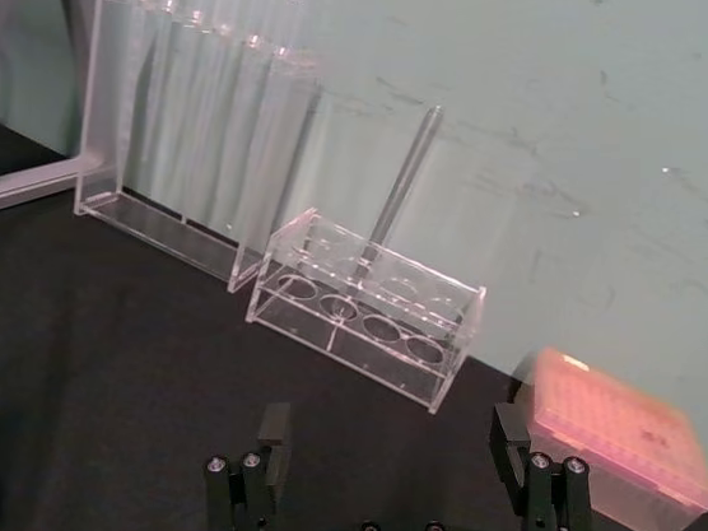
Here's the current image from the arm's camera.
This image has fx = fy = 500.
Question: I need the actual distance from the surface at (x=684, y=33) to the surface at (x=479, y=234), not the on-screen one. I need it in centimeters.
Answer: About 18.3 cm, straight-line.

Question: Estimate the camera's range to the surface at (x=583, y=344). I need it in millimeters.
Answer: Looks like 395 mm.

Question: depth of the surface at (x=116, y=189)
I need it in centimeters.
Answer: Its depth is about 44.4 cm.

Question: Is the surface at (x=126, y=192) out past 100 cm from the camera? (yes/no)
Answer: No.

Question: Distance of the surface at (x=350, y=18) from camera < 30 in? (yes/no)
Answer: Yes.

